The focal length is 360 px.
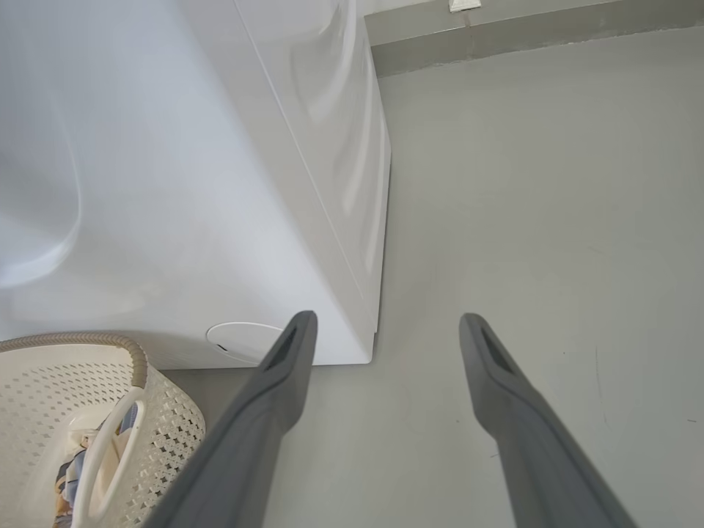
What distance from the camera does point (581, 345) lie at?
0.359 metres

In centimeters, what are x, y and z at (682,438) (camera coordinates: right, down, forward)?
(29.2, 15.5, 28.5)

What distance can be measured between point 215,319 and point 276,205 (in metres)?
0.170

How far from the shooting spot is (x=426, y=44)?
747mm

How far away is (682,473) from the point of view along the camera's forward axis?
0.270 meters

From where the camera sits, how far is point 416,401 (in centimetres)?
37.6

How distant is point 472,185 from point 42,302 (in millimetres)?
539

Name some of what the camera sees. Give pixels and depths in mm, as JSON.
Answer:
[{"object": "washing machine", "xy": [165, 182], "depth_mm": 206}, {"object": "dark skirting strip", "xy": [568, 36], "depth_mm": 685}]

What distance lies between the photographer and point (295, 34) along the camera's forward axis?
24.1cm

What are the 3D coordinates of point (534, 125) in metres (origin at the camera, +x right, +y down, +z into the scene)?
(0.312, -0.235, 0.581)

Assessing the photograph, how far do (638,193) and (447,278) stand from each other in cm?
28.4

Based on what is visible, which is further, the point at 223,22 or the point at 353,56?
the point at 353,56

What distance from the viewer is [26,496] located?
44.6cm

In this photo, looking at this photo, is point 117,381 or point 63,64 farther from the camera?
point 117,381

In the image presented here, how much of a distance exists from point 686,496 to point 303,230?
375 millimetres

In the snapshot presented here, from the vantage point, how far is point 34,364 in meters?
0.428

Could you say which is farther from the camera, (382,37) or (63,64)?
(382,37)

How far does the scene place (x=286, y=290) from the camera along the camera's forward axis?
286 mm
